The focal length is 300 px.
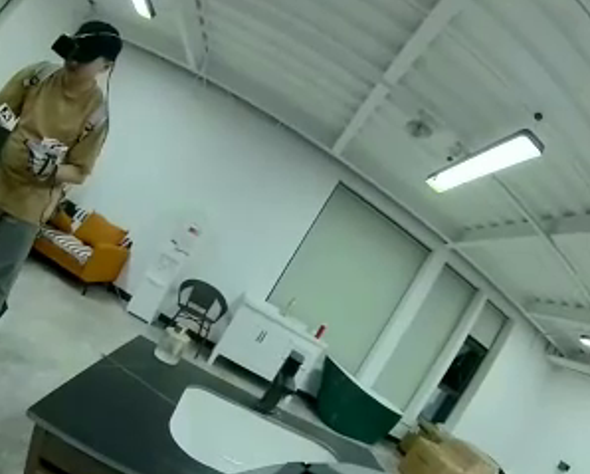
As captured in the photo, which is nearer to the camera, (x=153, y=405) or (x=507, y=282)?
(x=153, y=405)

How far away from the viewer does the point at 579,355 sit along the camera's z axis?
359.0cm

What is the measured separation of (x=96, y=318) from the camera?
7.559 feet

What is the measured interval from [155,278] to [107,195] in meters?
1.210

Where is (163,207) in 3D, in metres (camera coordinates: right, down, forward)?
(-1.485, -0.379, 3.355)

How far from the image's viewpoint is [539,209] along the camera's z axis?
2.355 meters

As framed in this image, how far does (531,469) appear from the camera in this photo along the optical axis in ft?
9.878

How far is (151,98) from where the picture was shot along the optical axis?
3448 mm

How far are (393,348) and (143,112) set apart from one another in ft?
14.029

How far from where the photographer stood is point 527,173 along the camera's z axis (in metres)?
2.147

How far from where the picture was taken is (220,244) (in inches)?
134.88

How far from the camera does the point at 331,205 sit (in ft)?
12.392

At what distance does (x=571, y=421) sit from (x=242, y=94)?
21.697 feet

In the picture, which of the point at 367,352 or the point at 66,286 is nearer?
the point at 66,286

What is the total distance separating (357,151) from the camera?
3563mm

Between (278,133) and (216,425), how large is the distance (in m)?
3.546

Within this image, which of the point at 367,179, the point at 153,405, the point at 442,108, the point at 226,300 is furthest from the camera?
the point at 367,179

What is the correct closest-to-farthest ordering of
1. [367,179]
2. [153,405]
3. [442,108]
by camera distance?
[153,405] → [442,108] → [367,179]

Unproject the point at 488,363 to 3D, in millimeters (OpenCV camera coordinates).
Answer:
(3067, 1847, 3865)

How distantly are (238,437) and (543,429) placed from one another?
573.8 centimetres

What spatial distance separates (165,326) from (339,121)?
116.56 inches

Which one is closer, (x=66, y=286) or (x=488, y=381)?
(x=66, y=286)

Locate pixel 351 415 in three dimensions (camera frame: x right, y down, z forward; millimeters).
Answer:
(625, 1938, 2842)
